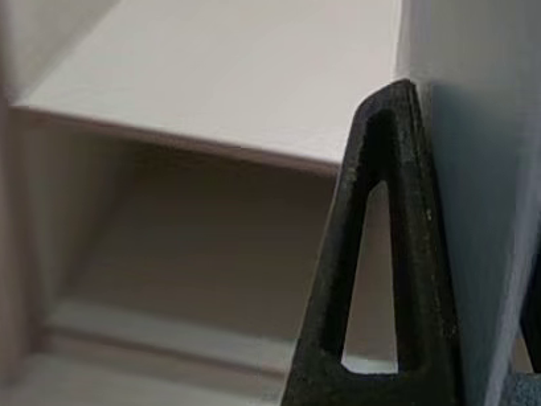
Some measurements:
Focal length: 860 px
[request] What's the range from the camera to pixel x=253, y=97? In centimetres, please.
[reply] 104 centimetres
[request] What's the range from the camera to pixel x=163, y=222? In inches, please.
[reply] 53 inches
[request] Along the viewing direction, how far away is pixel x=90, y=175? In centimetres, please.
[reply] 121 centimetres
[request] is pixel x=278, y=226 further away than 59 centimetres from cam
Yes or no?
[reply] yes
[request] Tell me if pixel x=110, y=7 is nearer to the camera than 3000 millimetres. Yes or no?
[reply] yes
